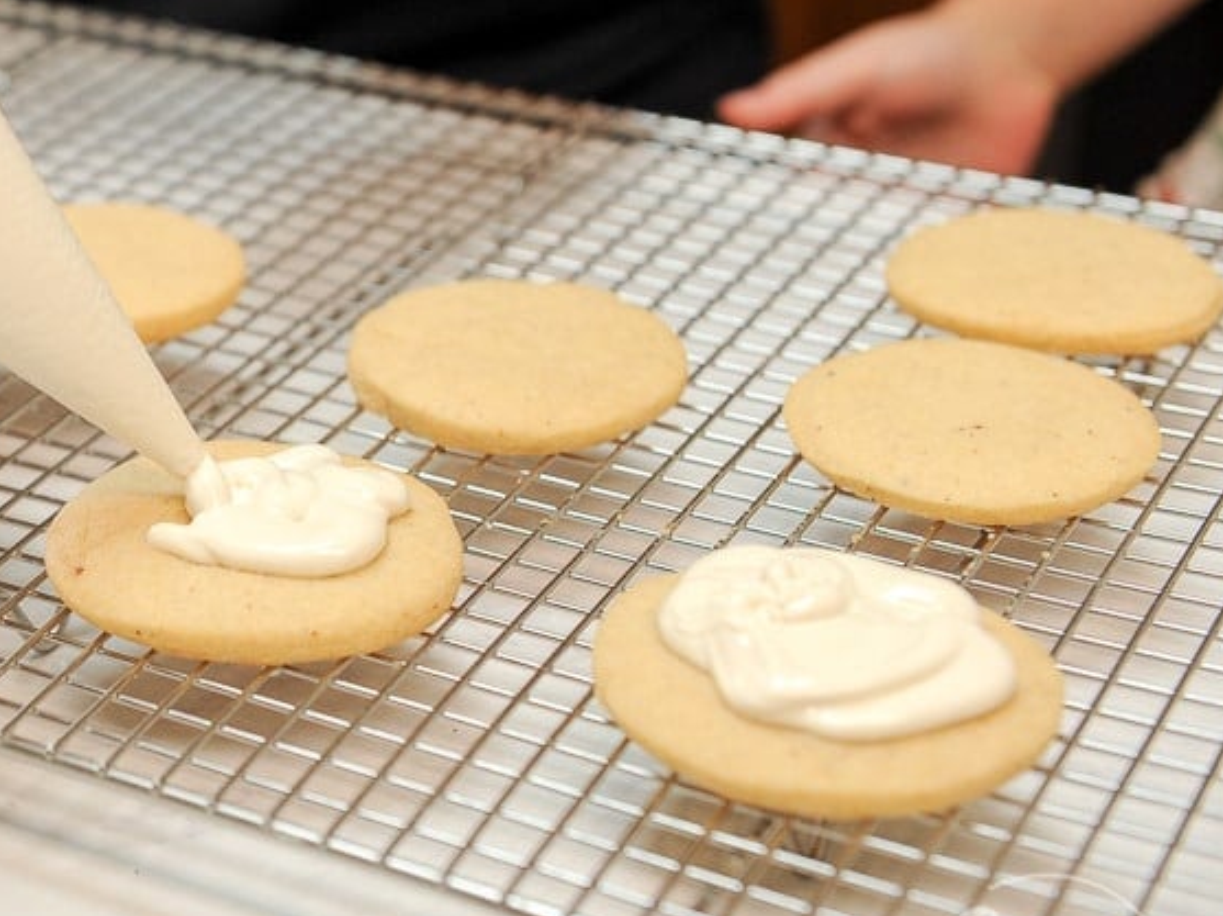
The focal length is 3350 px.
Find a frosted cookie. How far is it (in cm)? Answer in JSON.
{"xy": [800, 752], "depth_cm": 53.9}
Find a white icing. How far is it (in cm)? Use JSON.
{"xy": [837, 642], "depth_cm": 55.2}
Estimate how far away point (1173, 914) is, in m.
0.53
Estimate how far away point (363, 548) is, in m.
0.59
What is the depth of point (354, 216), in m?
0.78
